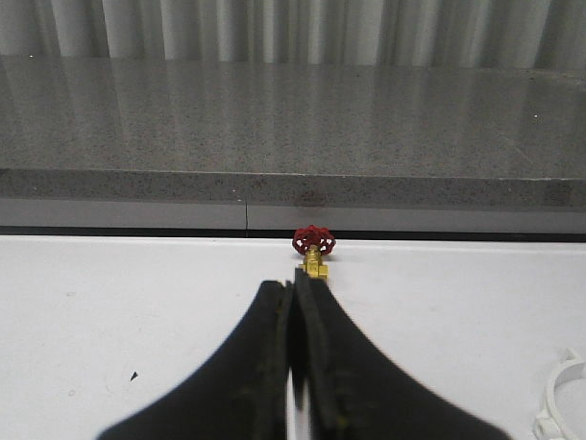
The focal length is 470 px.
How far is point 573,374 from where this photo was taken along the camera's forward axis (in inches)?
16.65

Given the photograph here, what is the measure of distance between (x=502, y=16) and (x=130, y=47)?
85.9cm

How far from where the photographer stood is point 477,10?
1018 millimetres

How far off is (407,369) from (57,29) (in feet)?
3.54

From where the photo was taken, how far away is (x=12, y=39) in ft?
3.62

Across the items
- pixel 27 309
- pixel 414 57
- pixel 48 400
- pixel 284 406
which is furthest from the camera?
pixel 414 57

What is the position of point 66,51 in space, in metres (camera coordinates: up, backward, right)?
(0.398, -1.104, -0.533)

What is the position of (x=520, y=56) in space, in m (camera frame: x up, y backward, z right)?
(0.376, -1.079, 0.521)

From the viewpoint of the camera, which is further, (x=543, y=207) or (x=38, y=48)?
(x=38, y=48)

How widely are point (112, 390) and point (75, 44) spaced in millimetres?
965

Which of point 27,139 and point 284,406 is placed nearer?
point 284,406

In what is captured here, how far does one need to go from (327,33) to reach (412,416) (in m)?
1.07

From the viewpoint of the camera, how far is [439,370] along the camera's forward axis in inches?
17.08

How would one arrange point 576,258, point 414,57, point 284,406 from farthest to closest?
point 414,57 > point 576,258 > point 284,406

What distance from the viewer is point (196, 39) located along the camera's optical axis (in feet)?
3.64

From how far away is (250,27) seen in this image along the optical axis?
3.504 ft

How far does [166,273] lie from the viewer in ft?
1.80

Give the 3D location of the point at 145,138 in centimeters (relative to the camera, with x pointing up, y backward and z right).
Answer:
(11.4, -66.1, -20.8)

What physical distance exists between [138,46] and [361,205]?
80.0 centimetres

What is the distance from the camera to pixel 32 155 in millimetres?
603

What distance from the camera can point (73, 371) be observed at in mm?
425

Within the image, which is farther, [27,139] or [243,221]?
[27,139]

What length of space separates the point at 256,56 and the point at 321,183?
622 millimetres
